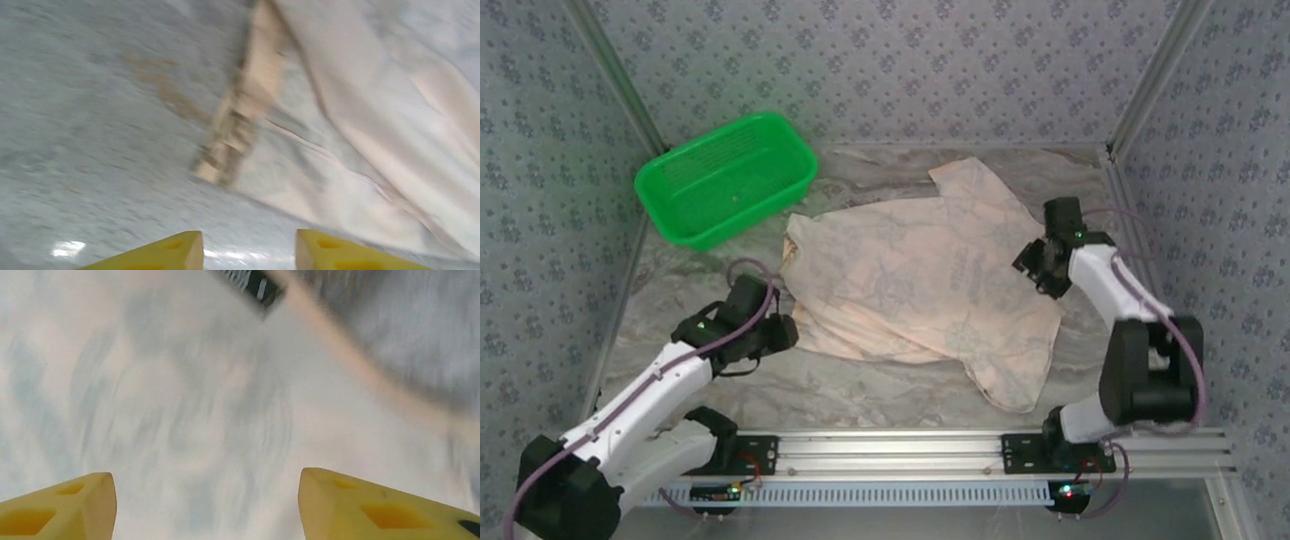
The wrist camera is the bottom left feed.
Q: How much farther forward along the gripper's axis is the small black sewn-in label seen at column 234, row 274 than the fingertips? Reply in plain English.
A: Approximately 85 mm.
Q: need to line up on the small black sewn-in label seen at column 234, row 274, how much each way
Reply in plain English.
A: Move the gripper 13 mm to the right and 41 mm up.
